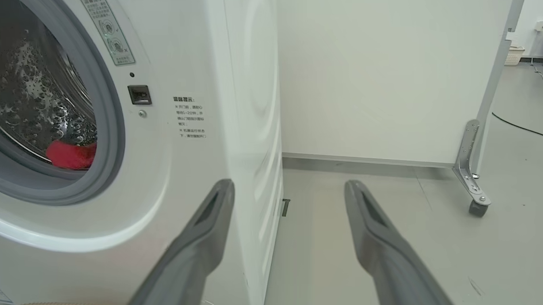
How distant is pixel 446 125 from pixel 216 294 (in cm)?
76.8

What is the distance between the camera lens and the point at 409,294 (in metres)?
0.06

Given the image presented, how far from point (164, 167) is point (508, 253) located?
2.574 feet

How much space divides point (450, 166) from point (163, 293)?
100.1 centimetres

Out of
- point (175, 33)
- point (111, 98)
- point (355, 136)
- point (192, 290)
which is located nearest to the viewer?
point (192, 290)

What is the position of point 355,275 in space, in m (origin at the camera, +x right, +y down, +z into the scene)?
(0.183, 0.271, 0.603)

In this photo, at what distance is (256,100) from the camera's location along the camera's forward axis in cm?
41.3

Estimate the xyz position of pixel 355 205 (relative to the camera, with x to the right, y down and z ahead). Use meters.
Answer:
(0.027, 0.018, 0.091)

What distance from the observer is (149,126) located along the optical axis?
31.4cm

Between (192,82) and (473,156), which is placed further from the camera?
(473,156)

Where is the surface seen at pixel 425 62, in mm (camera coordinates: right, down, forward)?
(407, -238, 734)

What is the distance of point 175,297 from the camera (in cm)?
6.1

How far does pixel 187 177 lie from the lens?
32.0 cm

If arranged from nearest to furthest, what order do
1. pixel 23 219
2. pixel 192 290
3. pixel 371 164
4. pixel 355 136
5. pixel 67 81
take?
pixel 192 290
pixel 23 219
pixel 67 81
pixel 355 136
pixel 371 164

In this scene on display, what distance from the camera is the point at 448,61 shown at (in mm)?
724

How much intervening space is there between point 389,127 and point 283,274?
0.53 m

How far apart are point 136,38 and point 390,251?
270 mm

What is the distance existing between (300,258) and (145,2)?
58.5 cm

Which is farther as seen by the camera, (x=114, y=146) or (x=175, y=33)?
(x=114, y=146)

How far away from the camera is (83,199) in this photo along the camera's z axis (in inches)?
14.94

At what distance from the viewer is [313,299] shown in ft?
1.83

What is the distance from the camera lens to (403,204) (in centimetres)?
81.4

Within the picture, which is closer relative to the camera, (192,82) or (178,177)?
(192,82)
